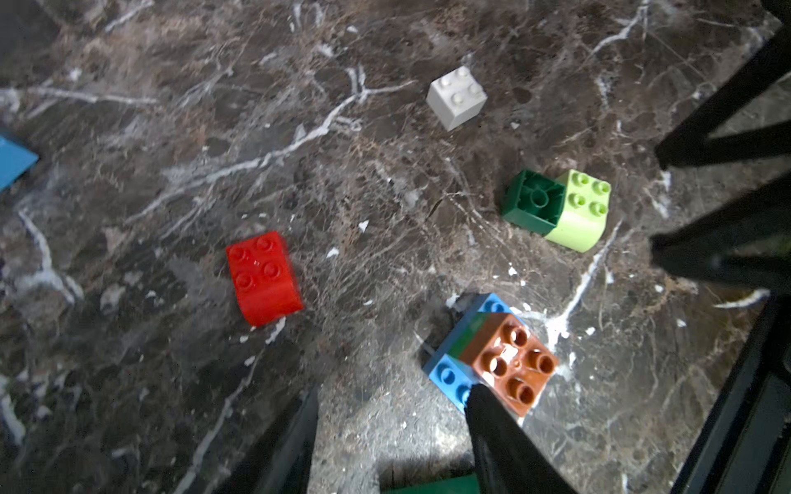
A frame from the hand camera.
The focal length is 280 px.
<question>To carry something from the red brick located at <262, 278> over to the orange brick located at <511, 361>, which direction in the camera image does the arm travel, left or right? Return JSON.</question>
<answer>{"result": "right"}</answer>
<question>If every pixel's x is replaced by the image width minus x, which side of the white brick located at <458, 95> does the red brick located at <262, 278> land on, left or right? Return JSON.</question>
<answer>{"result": "right"}</answer>
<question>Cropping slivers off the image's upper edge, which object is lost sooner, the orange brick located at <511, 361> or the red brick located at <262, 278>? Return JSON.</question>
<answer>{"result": "the red brick"}</answer>
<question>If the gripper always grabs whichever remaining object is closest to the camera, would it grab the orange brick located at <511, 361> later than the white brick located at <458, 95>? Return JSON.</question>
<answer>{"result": "no"}</answer>
